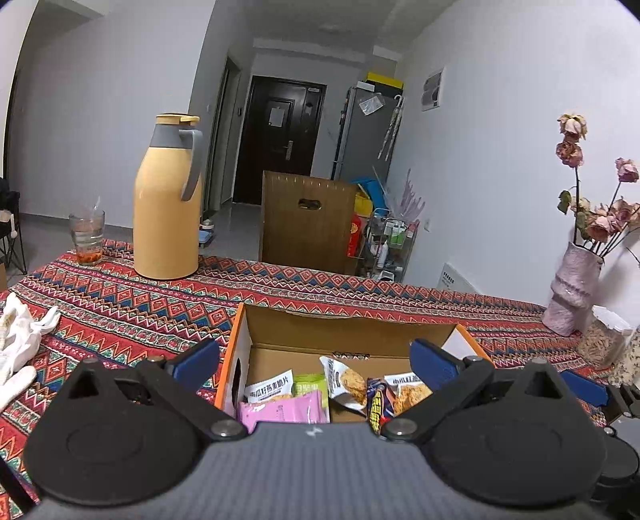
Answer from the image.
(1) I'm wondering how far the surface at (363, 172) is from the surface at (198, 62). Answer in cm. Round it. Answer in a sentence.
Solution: The distance separating the surface at (198, 62) and the surface at (363, 172) is roughly 197 centimetres.
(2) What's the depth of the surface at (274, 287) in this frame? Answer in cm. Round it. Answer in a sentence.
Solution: In this image, the depth of the surface at (274, 287) is roughly 58 centimetres.
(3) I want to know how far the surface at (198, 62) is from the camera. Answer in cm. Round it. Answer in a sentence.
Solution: Along the camera's viewing axis, the surface at (198, 62) is 205 centimetres out.
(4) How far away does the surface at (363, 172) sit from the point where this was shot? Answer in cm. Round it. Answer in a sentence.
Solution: The surface at (363, 172) is at a depth of 295 centimetres.
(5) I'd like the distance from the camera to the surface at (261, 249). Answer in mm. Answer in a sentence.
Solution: The surface at (261, 249) lies at roughly 1169 millimetres from the camera.
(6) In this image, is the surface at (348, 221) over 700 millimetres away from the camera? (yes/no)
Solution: Yes.
